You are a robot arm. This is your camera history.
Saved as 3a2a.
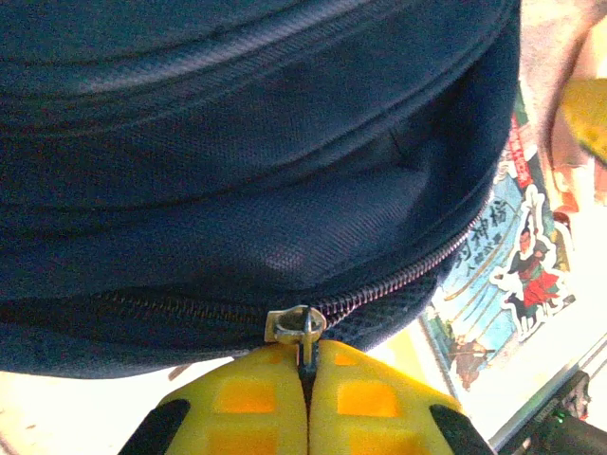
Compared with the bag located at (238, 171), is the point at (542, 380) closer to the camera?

no

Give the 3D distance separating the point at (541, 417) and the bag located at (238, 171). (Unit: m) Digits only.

0.465

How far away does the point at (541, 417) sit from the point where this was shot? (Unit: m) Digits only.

0.404

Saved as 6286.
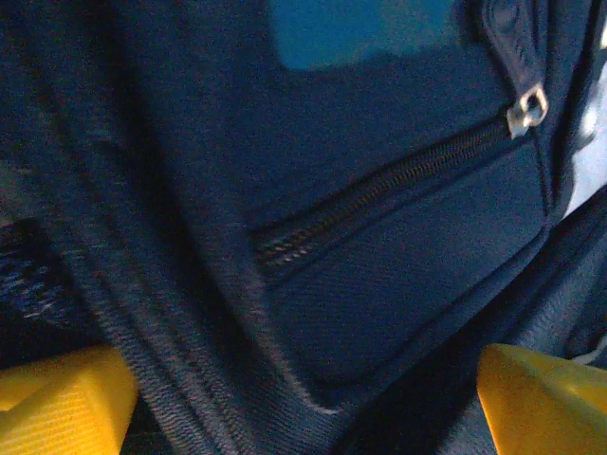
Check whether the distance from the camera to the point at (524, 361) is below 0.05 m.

no

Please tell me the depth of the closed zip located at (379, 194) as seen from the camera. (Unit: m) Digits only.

0.100

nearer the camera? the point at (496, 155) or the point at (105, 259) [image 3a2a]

point at (105, 259)

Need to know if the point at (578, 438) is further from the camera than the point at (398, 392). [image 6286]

no

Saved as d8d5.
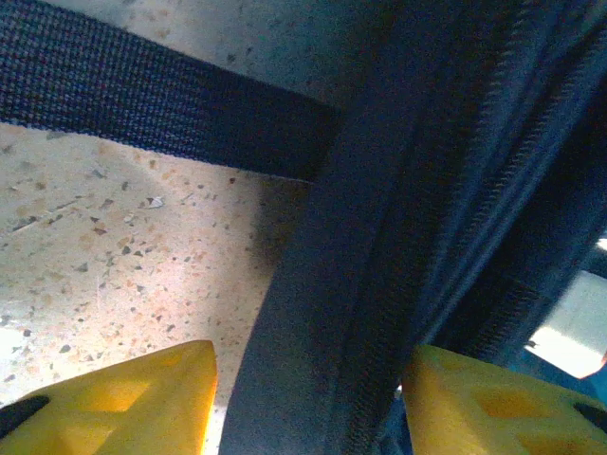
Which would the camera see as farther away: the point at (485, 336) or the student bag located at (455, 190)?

point at (485, 336)

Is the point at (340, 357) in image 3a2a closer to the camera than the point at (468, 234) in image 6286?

yes

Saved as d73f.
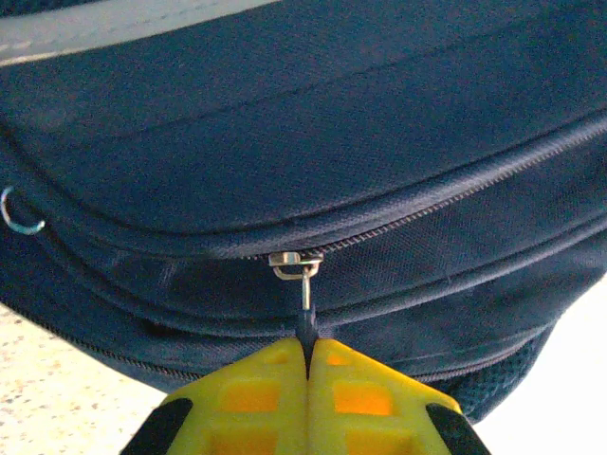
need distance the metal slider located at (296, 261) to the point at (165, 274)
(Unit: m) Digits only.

0.051

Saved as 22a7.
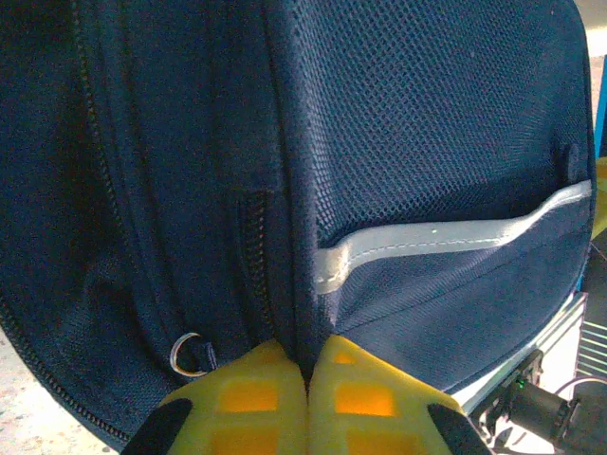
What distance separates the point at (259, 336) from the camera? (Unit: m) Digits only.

0.100

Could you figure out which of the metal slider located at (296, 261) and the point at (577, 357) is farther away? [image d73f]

point at (577, 357)

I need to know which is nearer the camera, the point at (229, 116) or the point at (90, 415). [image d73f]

point at (229, 116)

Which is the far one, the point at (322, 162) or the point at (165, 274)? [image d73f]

point at (165, 274)

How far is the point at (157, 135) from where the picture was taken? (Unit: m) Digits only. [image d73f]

0.116

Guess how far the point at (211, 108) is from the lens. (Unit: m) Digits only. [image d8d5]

0.100

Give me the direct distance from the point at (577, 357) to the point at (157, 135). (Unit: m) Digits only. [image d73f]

0.269

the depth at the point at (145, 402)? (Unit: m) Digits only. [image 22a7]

0.121

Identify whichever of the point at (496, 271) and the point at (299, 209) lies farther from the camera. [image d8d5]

point at (299, 209)

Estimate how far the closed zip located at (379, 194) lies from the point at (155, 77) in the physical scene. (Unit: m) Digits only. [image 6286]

0.061

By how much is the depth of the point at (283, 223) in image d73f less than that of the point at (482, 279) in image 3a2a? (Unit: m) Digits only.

0.200

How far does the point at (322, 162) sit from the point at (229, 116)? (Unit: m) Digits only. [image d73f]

0.033

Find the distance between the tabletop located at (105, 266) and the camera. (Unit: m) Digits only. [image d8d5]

0.102

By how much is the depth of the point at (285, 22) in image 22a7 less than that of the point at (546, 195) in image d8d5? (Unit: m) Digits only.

0.031

